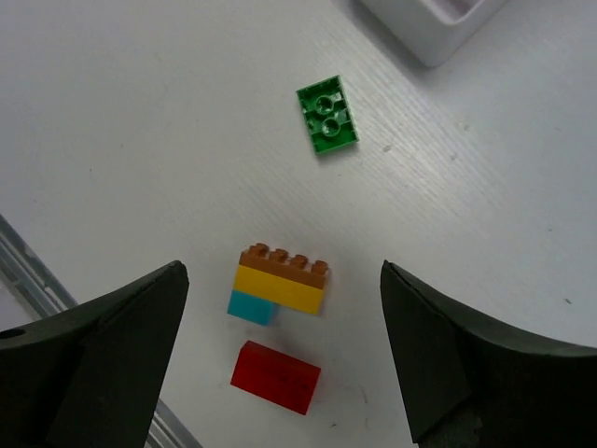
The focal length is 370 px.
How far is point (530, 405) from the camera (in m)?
0.06
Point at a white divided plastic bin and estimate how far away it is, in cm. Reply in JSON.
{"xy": [432, 27], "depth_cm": 20.8}
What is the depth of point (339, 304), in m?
0.28
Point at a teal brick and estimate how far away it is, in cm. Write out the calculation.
Pixel: (247, 307)
Edge pixels: (230, 301), (274, 316)
Size in pixels = √((274 - 230)² + (316 - 301)²) = 46 px
True size ≈ 3.4 cm
Distance = focal length × true size / size in pixels = 370 × 3.4 / 46 = 27.3 cm
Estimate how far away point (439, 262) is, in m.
0.27
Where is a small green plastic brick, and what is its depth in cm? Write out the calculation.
Pixel: (324, 105)
Edge pixels: (317, 83), (337, 148)
Size in pixels = √((337 - 317)² + (148 - 83)²) = 68 px
True size ≈ 4.7 cm
Distance = focal length × true size / size in pixels = 370 × 4.7 / 68 = 25.6 cm
